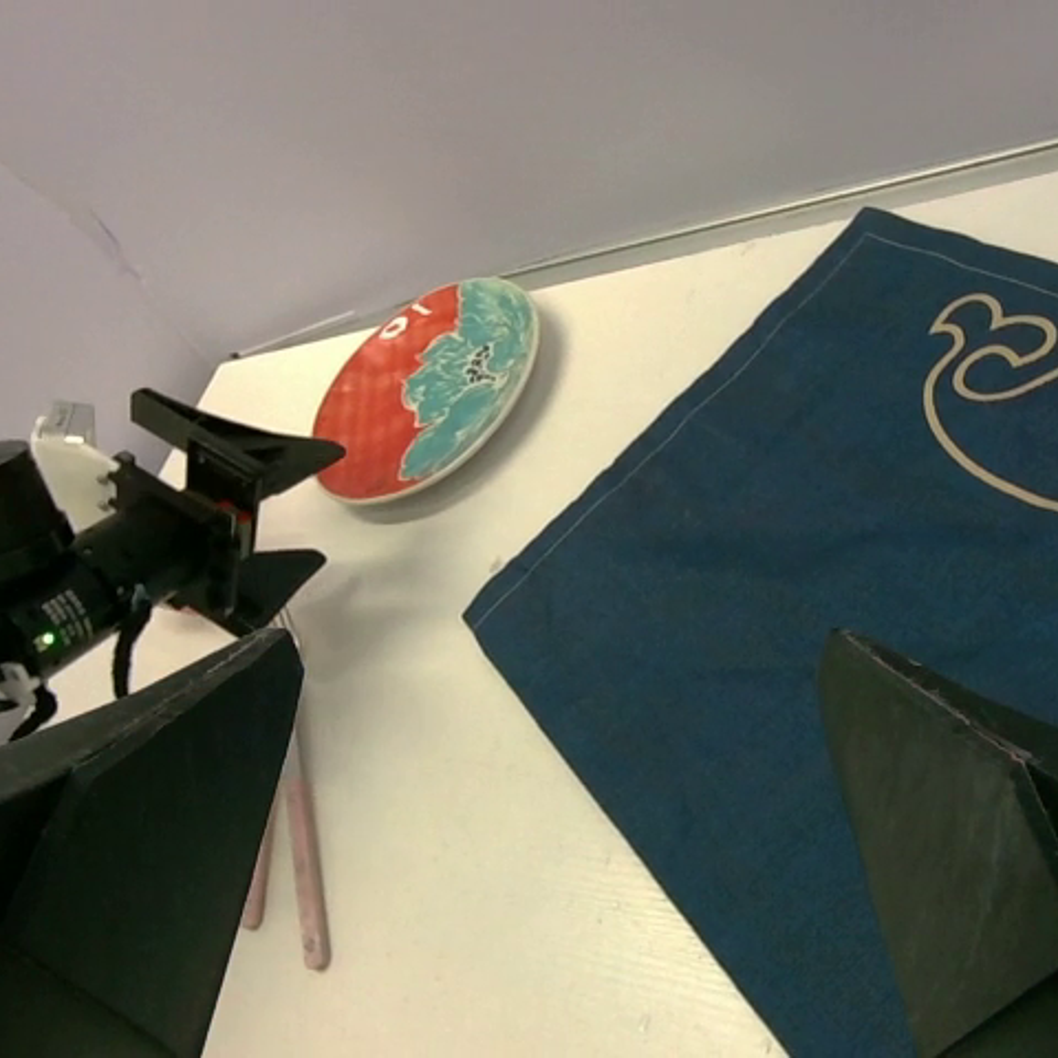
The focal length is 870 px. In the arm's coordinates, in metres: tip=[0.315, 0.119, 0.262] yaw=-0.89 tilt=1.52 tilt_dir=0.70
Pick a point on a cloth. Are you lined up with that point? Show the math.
Cloth: pixel (968, 452)
Spot straight below the gripper: (897, 945)
Gap right in the image: about 0.084 m
Gap up in the image: about 0.212 m
Image right, in the arm's axes = (cos(yaw), sin(yaw)) = (cos(-0.89), sin(-0.89)) = (0.629, -0.777)
Image up, in the arm's axes = (-sin(yaw), cos(yaw)) = (0.777, 0.629)
Move = gap right * image right + gap up * image up = 0.084 * (0.629, -0.777) + 0.212 * (0.777, 0.629) = (0.218, 0.068) m
New position = tip + move = (0.315, 0.119) + (0.218, 0.068) = (0.533, 0.187) m
Distance to move = sqrt(0.218^2 + 0.068^2) = 0.228 m
Lined up (within 0.02 m)? 0.228 >= 0.02, so no
